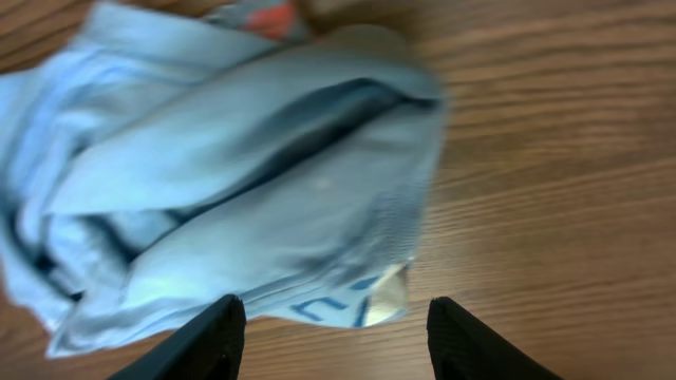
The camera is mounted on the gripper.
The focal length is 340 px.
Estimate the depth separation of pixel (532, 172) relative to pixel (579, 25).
36 mm

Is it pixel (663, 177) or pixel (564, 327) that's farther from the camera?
pixel (564, 327)

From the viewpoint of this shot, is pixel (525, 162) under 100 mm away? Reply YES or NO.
NO

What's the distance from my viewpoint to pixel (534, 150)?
179 mm

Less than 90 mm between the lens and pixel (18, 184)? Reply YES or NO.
NO

